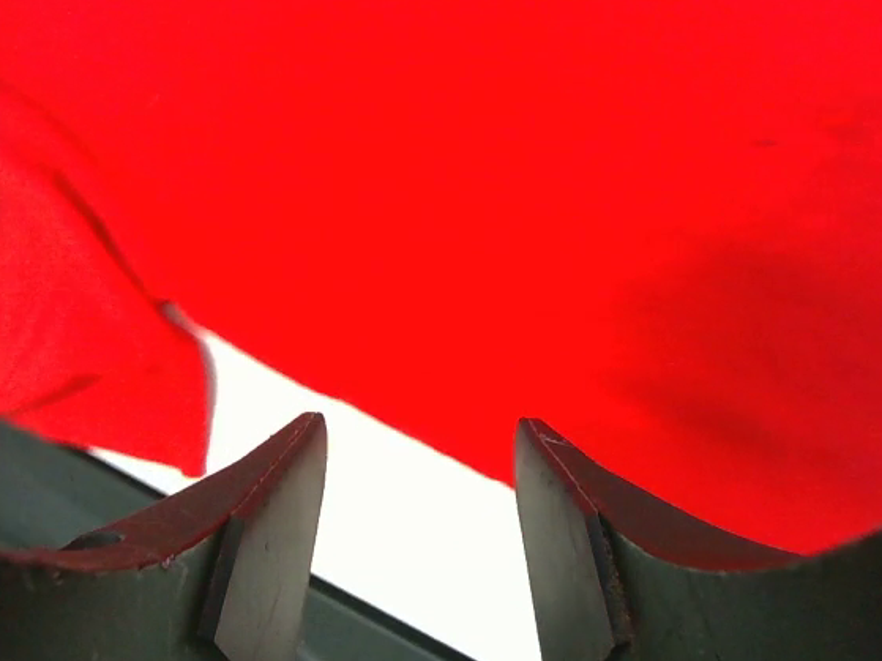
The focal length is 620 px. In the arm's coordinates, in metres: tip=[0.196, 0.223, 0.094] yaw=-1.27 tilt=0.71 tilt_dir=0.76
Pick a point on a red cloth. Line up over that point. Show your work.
Red cloth: pixel (628, 212)
Spot straight below the gripper: (512, 346)
Error right in the image ≈ 0.039 m
Error up in the image ≈ 0.051 m
Image right, in the arm's axes = (cos(yaw), sin(yaw)) = (cos(-1.27), sin(-1.27)) = (0.296, -0.955)
Image up, in the arm's axes = (-sin(yaw), cos(yaw)) = (0.955, 0.296)
Move = error right × image right + error up × image up = 0.039 × (0.296, -0.955) + 0.051 × (0.955, 0.296) = (0.060, -0.022) m
Target = tip + move = (0.196, 0.223) + (0.060, -0.022) = (0.256, 0.201) m
Length of the move = √(0.060² + (-0.022)²) = 0.064 m
Lined up already (within 0.02 m)? 0.064 ≥ 0.02, so no
